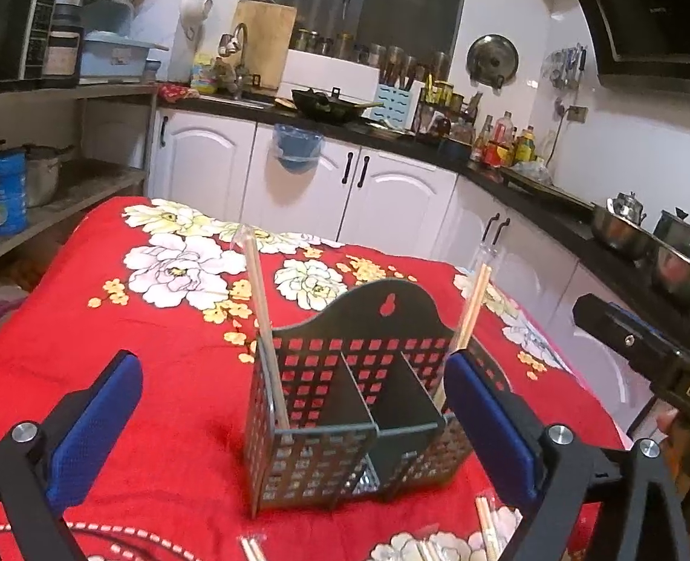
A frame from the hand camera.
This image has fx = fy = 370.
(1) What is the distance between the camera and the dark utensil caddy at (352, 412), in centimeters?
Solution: ~23.0 centimeters.
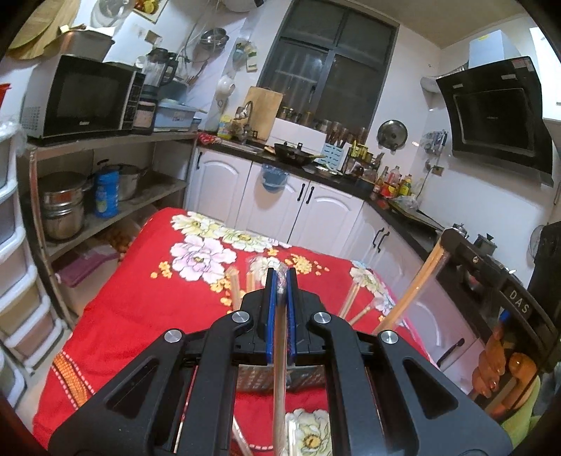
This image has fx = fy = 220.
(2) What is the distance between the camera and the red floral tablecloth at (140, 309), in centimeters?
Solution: ~31.1 centimeters.
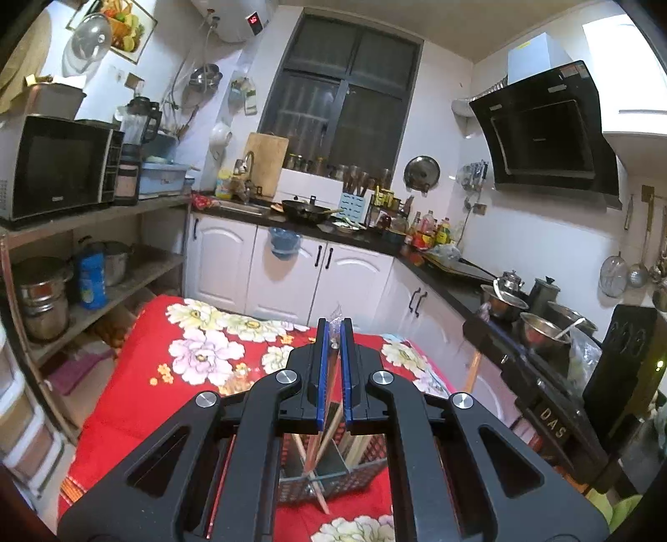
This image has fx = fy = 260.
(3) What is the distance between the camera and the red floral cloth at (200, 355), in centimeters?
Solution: ~46.2 centimeters.
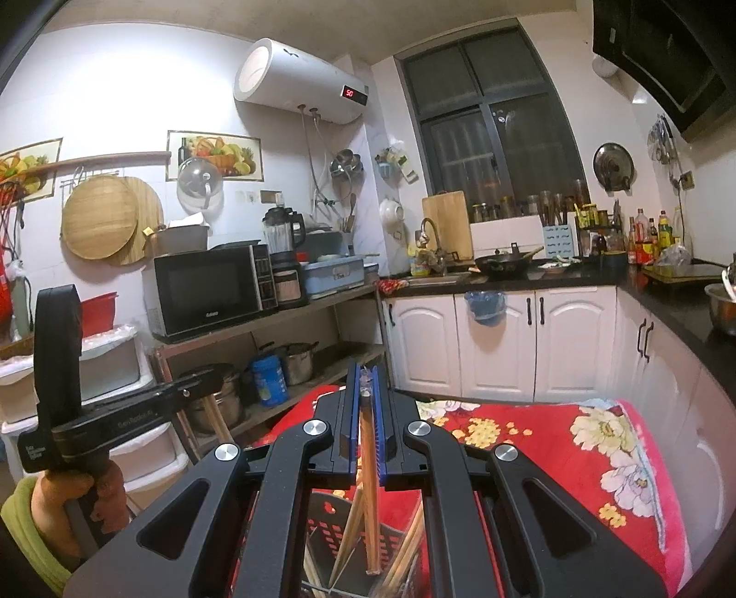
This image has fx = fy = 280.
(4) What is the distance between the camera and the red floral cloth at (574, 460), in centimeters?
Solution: ~29.8 centimeters.
